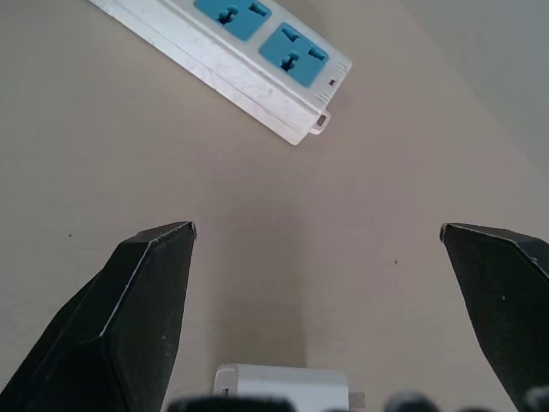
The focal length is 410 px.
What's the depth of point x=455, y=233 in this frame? About 9.7 cm.
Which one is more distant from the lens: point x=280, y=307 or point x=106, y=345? Point x=280, y=307 is the farther one.
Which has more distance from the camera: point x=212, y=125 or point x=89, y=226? It would be point x=212, y=125.
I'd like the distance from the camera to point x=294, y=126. 23.7 cm, roughly.
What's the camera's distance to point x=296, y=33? 23.1 cm or so.
